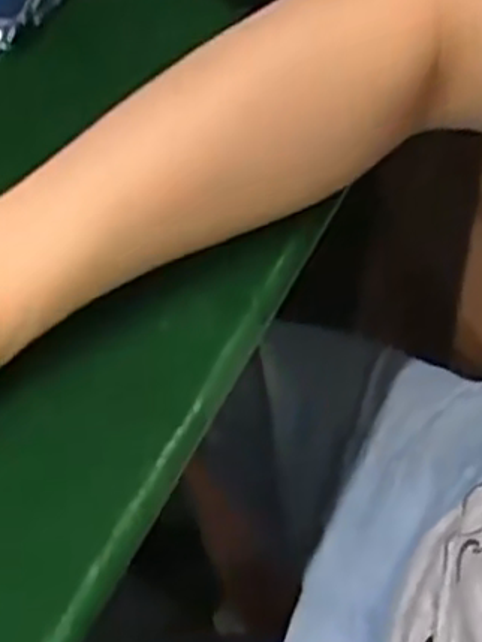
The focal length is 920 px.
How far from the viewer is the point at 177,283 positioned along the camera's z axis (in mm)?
389

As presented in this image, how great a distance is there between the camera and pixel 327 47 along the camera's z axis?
0.371m

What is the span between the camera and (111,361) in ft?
1.261

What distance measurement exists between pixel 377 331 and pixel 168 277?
0.427 metres

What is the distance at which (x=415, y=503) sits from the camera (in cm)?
58.1

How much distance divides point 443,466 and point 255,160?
29.1 centimetres

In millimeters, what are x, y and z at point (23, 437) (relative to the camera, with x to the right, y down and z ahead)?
(-90, 49, 377)

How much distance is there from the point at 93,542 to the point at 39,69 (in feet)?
0.863

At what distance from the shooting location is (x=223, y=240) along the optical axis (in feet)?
1.294

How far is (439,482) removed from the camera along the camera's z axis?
22.89 inches

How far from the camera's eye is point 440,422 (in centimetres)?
61.4

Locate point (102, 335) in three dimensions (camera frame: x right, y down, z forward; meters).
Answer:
(-0.056, 0.007, 0.379)

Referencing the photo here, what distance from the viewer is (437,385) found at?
64.0cm

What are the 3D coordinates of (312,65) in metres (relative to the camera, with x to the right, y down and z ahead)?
(0.027, -0.095, 0.368)

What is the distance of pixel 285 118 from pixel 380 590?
0.313 m

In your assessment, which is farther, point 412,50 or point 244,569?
point 244,569

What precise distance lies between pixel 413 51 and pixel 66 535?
0.240m

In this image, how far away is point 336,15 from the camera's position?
374mm

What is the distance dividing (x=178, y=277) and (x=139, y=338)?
3.0cm
